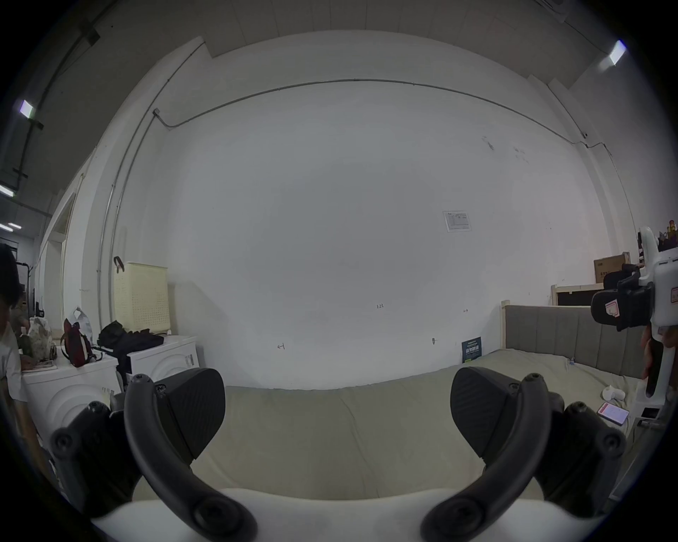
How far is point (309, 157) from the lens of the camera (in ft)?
4.401

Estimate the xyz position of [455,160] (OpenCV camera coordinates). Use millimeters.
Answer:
(960, -922, 1315)

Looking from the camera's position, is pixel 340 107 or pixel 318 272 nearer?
pixel 318 272

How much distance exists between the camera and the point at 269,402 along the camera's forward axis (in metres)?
0.885

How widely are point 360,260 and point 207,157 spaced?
5.406 ft

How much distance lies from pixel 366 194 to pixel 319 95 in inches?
49.91

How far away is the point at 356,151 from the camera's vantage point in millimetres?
1338

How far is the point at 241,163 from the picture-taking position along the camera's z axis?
1.350 m

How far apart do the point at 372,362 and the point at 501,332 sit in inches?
39.47

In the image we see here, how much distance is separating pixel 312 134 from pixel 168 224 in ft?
4.777

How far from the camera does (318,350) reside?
117.5cm

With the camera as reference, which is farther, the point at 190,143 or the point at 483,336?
the point at 190,143

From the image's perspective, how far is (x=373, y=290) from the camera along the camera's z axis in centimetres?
121.5

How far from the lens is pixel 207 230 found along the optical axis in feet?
4.221

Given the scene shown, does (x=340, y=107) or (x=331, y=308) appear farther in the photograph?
(x=340, y=107)

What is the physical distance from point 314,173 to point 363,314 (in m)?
1.033

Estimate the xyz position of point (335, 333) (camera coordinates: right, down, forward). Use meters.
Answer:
(-0.020, 0.379, 1.187)

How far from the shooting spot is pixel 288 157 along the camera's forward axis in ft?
4.418

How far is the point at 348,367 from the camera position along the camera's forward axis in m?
1.156

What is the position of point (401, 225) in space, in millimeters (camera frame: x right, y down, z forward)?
(411, -306, 1260)

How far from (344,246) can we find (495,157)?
67.99 inches
